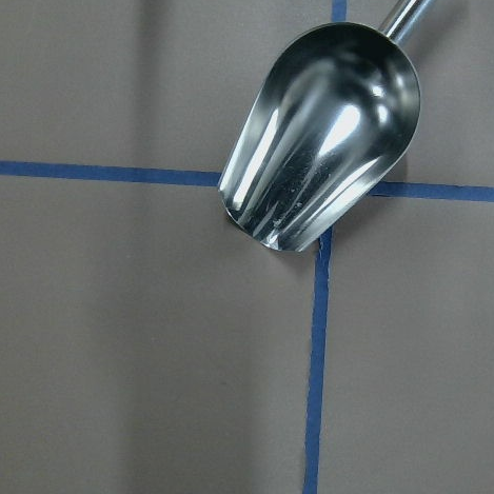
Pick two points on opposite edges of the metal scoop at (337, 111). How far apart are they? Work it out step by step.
Physical size ≈ 9.8 cm
Endpoints: (266, 78), (409, 144)
Apparent size = √((409 − 266)² + (144 − 78)²) = 157 px
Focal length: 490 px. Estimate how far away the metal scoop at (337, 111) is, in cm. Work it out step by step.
Distance from the camera = focal length × physical size / apparent size = 490 × 9.8 / 157 = 30.6 cm
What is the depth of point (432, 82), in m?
0.337
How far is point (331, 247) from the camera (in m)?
0.335
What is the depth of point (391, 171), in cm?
33.5
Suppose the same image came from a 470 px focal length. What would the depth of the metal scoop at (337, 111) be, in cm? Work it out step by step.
Distance from the camera = focal length × physical size / apparent size = 470 × 9.8 / 157 = 29.3 cm
